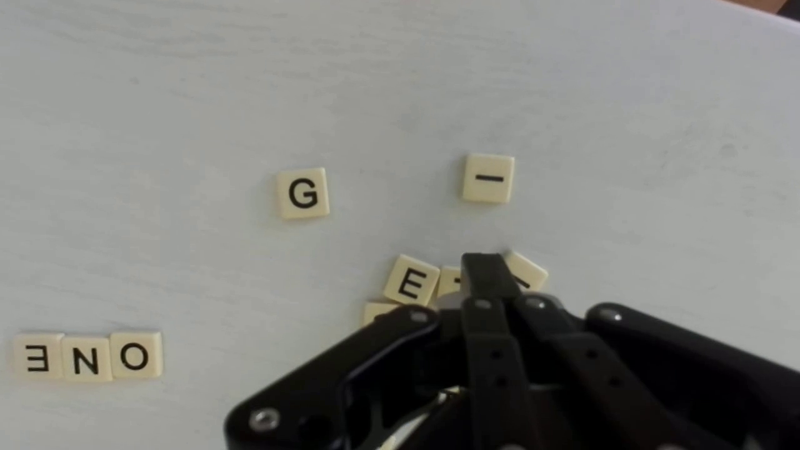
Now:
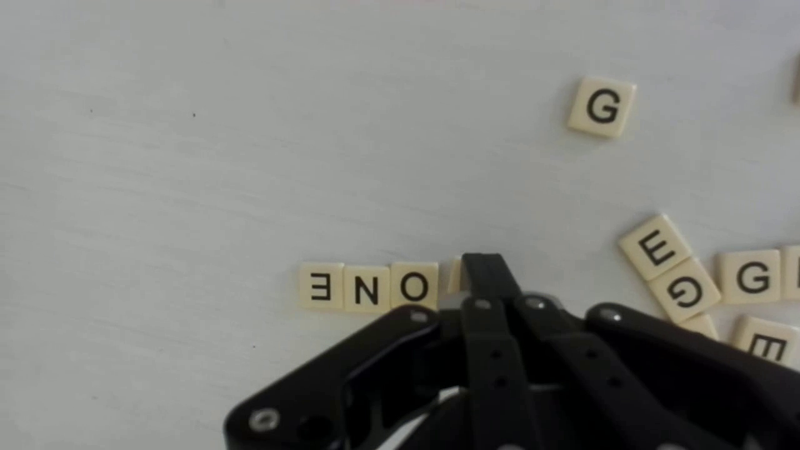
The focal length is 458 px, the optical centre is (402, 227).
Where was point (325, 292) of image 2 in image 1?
[42, 364]
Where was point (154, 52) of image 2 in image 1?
out of view
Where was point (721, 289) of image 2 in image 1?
hidden
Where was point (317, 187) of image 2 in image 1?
[27, 259]
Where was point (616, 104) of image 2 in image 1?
[311, 192]
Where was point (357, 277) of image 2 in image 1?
[75, 349]
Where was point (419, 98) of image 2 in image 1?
[128, 176]
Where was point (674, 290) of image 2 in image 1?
hidden
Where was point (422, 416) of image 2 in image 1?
on the gripper
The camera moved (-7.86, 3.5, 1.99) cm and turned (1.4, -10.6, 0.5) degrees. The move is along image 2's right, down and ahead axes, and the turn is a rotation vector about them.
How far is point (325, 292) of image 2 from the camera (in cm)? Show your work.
In image 1: (42, 364)
Lens distortion: small
With the camera's turn undone = (42, 364) rotated by (-1.4, 10.6, -0.5) degrees = (162, 362)
Disparity in x = 162 - 325 = -163 px
Pixels from centre = 162 - 402 = -240 px
Depth = (focal length * move right - pixels from centre * move ahead) / disparity = (458 * (-7.86) - (-240) * 1.99) / (-163) = (-3599.88 - (-477.6)) / (-163) = -3122.28 / (-163) = 19.2 cm
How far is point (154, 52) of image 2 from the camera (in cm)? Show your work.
In image 1: out of view, so can't triangulate
Estimated depth: about 18.7 cm
